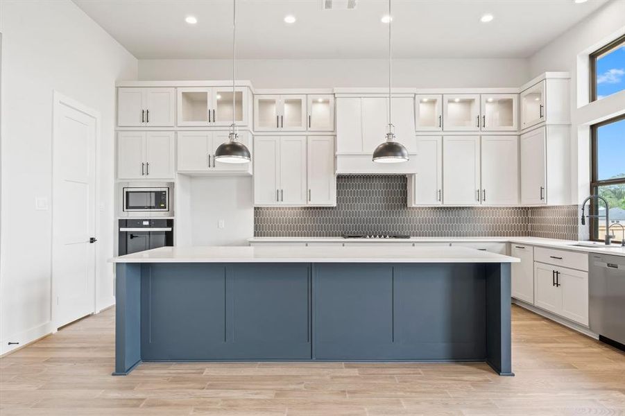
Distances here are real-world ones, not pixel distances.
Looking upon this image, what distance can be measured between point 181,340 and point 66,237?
6.54 ft

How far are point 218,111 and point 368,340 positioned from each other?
3622 millimetres

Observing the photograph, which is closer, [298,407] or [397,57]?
[298,407]

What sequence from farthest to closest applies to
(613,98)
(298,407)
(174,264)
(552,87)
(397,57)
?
(397,57) → (552,87) → (613,98) → (174,264) → (298,407)

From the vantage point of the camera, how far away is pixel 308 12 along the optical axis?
4.28 m

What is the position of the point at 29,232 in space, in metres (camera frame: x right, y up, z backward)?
(-2.61, -0.23, -3.47)

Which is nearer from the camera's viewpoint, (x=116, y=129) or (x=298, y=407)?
(x=298, y=407)

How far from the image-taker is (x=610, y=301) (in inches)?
130

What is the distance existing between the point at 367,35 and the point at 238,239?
3.27 metres

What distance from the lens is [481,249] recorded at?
16.3 ft

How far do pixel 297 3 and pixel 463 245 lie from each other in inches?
147

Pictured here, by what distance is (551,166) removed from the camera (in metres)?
4.71

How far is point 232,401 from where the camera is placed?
2400 millimetres

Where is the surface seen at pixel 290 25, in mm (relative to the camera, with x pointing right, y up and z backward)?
(-270, 2222, -4570)

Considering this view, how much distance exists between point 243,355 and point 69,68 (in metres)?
3.56

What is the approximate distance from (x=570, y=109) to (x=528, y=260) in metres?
1.93

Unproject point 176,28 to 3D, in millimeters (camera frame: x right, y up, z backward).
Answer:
(-1674, 2216, -4629)

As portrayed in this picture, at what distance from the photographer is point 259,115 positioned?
5355 mm

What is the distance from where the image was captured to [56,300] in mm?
3820

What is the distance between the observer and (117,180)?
5.02 metres

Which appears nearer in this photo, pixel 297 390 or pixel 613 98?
pixel 297 390

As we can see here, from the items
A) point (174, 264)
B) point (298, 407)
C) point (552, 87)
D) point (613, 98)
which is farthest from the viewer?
point (552, 87)

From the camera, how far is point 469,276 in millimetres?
3004
